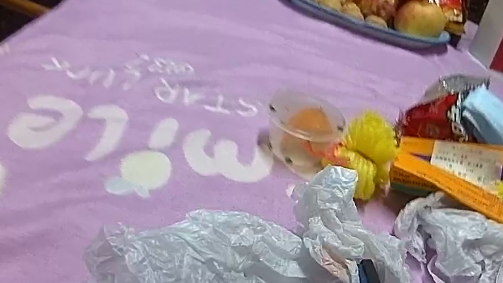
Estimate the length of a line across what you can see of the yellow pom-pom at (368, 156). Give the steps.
Real size ≈ 3.5 cm
Edge pixels: (341, 142), (389, 167)
Size in pixels = sqrt((389 - 341)^2 + (167 - 142)^2) = 54 px
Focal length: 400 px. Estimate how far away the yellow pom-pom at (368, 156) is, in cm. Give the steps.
Distance from the camera = focal length * real size / size in pixels = 400 * 3.5 / 54 = 25.9 cm
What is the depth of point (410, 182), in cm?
25.4
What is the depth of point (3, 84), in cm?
25.7
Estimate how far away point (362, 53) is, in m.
0.487
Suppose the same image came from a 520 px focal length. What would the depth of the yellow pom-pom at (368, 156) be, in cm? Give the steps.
Distance from the camera = focal length * real size / size in pixels = 520 * 3.5 / 54 = 33.7 cm
